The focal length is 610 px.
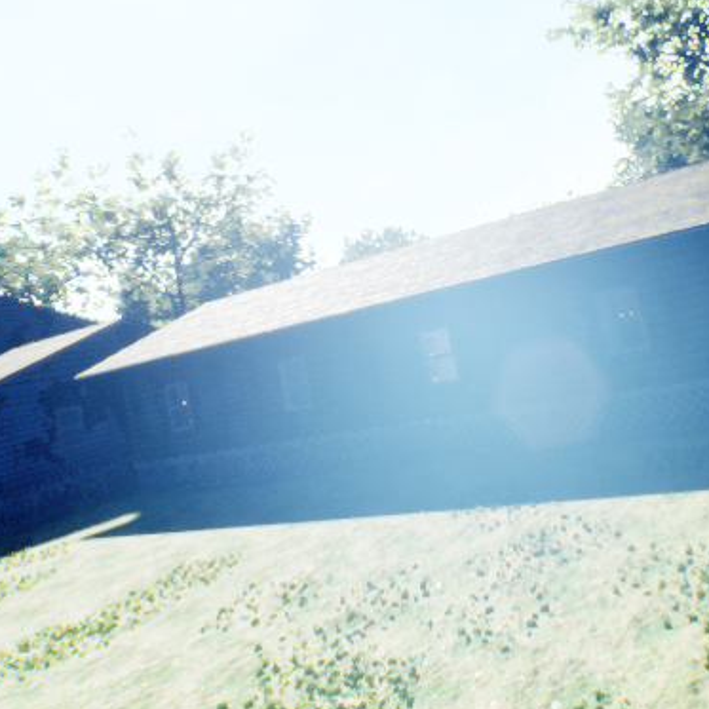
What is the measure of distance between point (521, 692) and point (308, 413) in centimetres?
1370

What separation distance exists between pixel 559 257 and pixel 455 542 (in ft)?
22.1

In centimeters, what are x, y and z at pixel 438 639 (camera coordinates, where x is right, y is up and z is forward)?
(105, -325, 760)

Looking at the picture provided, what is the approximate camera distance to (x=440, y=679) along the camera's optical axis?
6.79 metres

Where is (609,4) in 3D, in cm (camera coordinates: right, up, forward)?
(1326, 1824, 2791)

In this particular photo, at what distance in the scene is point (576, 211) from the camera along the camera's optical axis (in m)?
17.0

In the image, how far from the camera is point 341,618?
28.9 feet

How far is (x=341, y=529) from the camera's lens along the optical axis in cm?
1308

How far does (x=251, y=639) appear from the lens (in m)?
9.10

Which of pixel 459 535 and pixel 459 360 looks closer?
pixel 459 535

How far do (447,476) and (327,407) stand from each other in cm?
512

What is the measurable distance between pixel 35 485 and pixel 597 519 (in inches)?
767

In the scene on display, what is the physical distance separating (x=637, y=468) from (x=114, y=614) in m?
9.66

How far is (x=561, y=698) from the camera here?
19.3 feet

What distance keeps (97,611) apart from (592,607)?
8.70m

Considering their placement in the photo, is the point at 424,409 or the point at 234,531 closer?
the point at 234,531

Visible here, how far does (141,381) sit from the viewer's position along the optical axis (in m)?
23.3

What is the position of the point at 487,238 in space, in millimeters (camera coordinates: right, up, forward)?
(4223, 3667, 18386)

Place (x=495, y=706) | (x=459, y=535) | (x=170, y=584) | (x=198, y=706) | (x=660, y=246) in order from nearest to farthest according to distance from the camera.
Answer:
(x=495, y=706) < (x=198, y=706) < (x=459, y=535) < (x=170, y=584) < (x=660, y=246)

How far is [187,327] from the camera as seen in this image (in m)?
24.0

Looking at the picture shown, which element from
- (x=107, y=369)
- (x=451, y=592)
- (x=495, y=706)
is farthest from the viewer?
(x=107, y=369)

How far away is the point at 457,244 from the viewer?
19.4m

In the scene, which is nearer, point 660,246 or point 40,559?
point 660,246
